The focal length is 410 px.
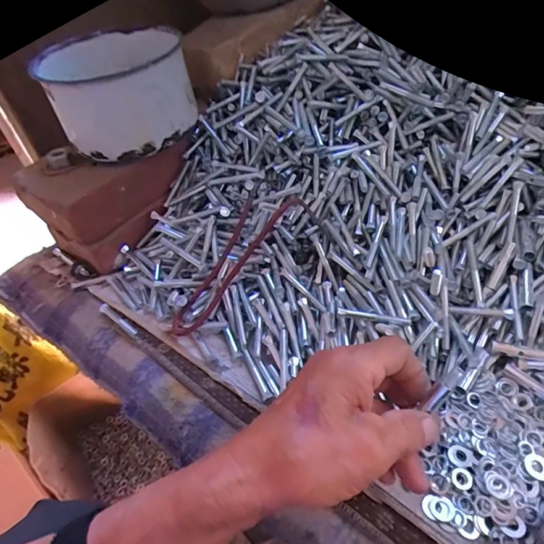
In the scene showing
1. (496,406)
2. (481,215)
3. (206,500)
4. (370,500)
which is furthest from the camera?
(481,215)

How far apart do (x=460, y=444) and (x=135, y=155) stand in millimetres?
373

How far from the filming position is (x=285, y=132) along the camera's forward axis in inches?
16.56

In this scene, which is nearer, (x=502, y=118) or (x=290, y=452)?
(x=290, y=452)

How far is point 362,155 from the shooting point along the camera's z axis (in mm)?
403

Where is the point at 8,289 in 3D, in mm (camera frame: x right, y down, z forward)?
(-288, 20, 450)

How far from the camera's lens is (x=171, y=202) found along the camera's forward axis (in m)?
0.453

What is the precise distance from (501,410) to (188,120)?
15.04 inches

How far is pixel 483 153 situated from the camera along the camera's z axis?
390mm

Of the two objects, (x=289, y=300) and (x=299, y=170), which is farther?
(x=299, y=170)

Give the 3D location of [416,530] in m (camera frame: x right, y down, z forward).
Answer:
(0.092, 0.164, 0.261)

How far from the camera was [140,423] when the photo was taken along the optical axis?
34.3cm

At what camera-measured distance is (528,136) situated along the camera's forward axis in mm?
390

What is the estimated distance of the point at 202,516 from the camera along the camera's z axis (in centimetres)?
19.5

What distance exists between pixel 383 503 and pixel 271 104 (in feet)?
1.222

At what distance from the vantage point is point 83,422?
74.3cm

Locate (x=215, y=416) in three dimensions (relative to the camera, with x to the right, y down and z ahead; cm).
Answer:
(-4.4, 11.4, 32.4)

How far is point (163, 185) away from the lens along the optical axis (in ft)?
1.470

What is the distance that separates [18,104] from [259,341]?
0.388 meters

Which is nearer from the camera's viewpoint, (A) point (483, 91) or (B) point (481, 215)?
(B) point (481, 215)

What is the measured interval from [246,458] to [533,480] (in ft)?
0.653

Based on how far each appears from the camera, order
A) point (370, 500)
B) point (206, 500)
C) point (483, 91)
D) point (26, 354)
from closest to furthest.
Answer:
point (206, 500)
point (370, 500)
point (483, 91)
point (26, 354)

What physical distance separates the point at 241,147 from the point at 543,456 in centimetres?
38.0
